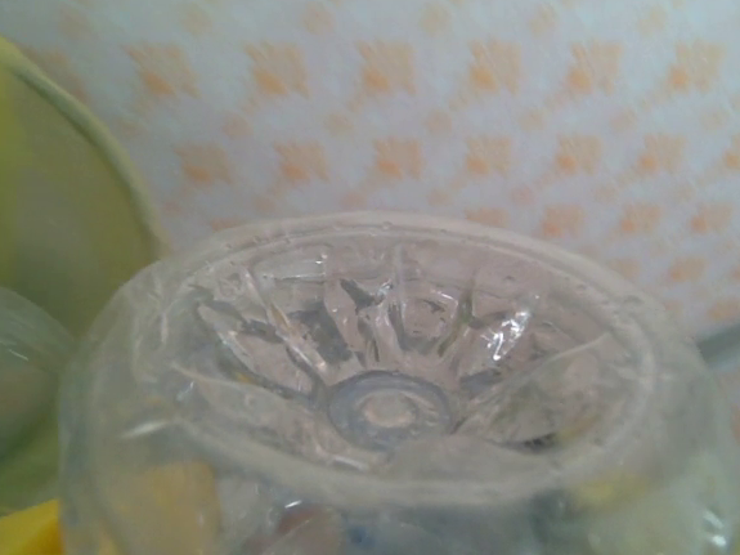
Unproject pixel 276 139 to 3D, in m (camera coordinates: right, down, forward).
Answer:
(-0.090, -0.131, 0.485)

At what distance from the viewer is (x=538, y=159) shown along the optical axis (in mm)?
528

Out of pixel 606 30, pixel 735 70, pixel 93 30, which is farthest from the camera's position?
pixel 735 70

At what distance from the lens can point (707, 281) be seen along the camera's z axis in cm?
70.4

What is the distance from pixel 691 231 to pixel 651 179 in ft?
0.395

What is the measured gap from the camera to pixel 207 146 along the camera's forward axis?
48.3cm

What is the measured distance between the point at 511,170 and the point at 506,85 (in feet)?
0.323

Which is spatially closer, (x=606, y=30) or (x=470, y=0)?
(x=470, y=0)

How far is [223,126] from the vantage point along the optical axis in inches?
18.50

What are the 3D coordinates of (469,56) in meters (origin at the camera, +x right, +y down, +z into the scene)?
(0.086, -0.191, 0.441)

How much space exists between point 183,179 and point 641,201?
506 mm

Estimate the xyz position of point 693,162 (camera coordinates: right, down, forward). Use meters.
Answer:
(0.351, -0.124, 0.548)

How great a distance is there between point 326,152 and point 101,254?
0.928ft

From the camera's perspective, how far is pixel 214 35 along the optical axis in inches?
16.17

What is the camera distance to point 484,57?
443mm

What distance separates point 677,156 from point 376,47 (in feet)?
1.138

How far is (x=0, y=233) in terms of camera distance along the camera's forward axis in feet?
0.919

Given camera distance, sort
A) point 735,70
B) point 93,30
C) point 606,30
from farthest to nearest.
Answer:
point 735,70 → point 606,30 → point 93,30

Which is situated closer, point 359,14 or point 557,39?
point 359,14

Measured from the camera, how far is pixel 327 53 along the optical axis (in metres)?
0.429

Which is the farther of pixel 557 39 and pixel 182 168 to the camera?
pixel 182 168

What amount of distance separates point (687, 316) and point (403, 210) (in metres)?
0.507

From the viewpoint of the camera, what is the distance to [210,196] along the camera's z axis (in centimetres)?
52.7
